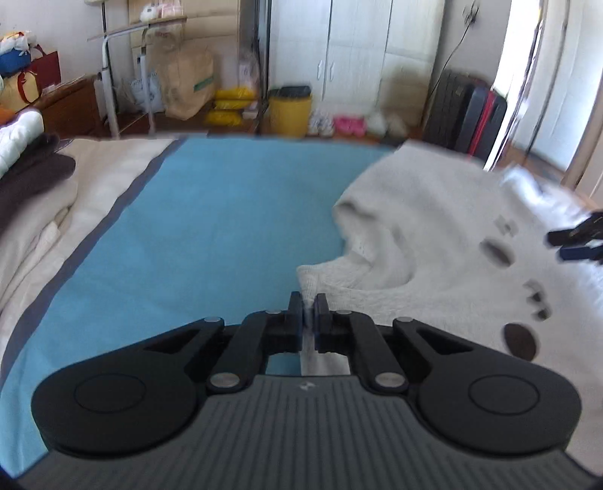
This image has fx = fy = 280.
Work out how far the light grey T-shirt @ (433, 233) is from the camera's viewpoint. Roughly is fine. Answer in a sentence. It's about 27 cm away.
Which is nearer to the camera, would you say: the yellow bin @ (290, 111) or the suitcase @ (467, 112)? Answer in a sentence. That's the suitcase.
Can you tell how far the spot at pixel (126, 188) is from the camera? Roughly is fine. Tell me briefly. Roughly 35 cm.
